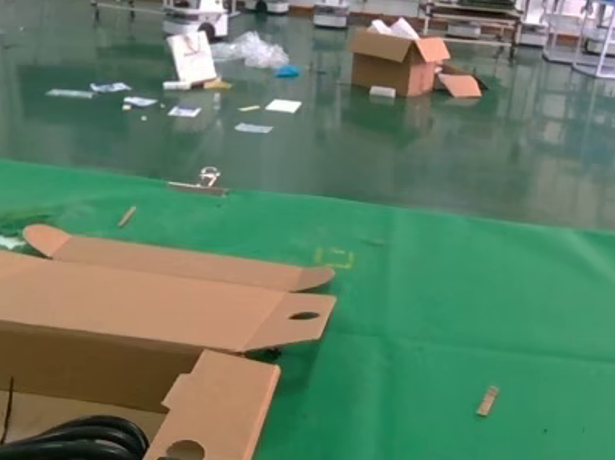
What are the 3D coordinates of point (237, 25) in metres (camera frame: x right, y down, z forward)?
(-0.678, -2.001, 5.946)

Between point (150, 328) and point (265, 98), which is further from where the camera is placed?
point (265, 98)

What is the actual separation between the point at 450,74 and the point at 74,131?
2727 millimetres

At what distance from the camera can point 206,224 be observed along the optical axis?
26.97 inches

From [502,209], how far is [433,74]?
1.887 meters

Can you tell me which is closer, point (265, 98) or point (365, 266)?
point (365, 266)

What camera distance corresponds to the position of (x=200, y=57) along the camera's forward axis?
4290 millimetres

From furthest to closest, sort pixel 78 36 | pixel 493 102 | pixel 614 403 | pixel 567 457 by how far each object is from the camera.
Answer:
pixel 78 36 > pixel 493 102 > pixel 614 403 > pixel 567 457

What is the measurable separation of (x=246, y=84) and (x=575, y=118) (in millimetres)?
2338

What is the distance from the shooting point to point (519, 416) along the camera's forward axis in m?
0.427

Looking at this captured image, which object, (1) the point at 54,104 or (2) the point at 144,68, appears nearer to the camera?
(1) the point at 54,104

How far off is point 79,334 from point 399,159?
2.945 metres

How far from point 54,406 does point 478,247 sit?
0.442m

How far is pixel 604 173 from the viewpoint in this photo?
125.98 inches

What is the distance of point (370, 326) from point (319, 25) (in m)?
6.148

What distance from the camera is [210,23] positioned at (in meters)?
5.470

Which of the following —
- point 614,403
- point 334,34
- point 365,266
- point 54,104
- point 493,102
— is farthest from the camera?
point 334,34

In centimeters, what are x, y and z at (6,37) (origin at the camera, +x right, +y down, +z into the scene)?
(-243.2, -156.7, 508.3)

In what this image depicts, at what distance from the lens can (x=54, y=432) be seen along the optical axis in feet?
1.137

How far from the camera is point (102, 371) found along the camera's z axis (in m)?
0.417

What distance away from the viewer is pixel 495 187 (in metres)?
2.987

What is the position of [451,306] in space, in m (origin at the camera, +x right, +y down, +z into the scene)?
(0.135, 0.071, 0.557)

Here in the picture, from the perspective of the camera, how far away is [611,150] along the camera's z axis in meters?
3.523
